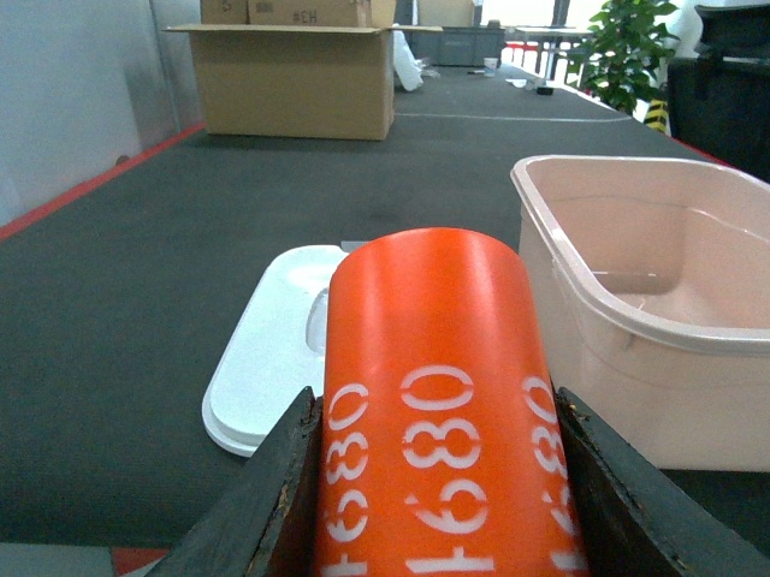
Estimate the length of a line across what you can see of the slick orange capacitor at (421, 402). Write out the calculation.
Physical size ≈ 4.0 cm
Edge pixels: (324, 402), (554, 402)
Apparent size = 554 − 324 = 230 px
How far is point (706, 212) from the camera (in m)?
0.503
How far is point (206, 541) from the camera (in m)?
0.062
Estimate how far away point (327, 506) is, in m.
0.075
